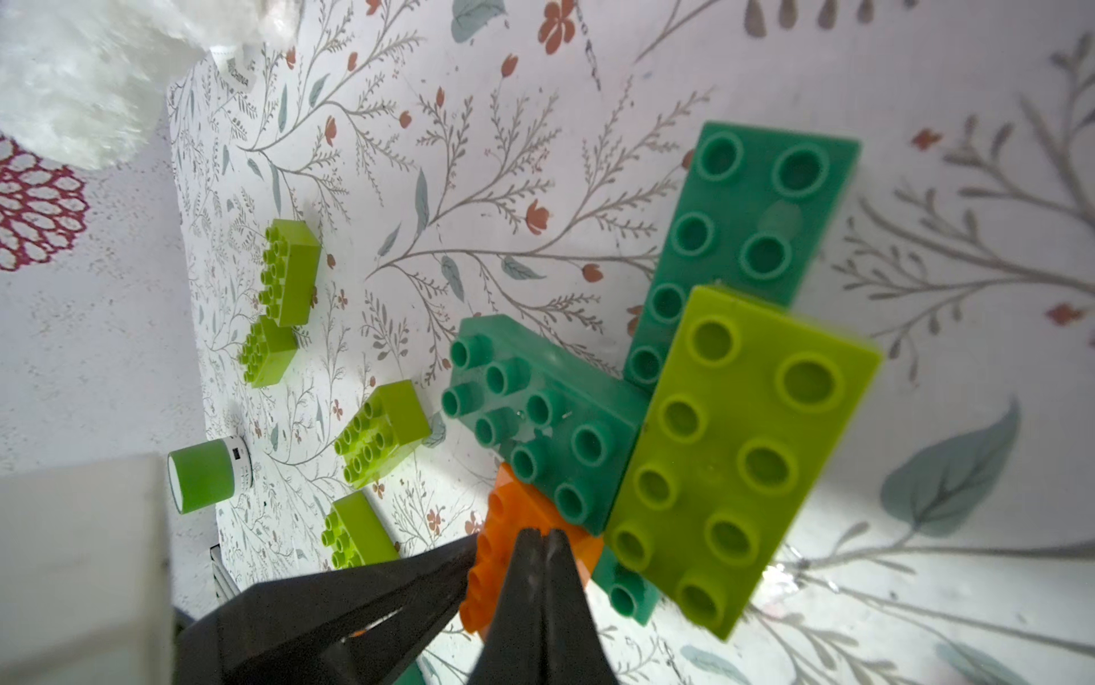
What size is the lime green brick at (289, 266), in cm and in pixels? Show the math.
True size ~ 7.0 cm
Endpoints: (281, 326), (296, 221)
Apparent size = sqrt((296 - 281)**2 + (326 - 221)**2) = 106 px
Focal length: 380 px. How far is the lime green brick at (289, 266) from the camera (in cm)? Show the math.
Depth = focal length * true size / apparent size = 380 * 7.0 / 106 = 25.1 cm
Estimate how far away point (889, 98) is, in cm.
8.4
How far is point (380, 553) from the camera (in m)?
0.23
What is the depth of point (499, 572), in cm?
11.5
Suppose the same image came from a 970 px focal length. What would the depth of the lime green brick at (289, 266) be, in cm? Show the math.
Depth = focal length * true size / apparent size = 970 * 7.0 / 106 = 64.1 cm
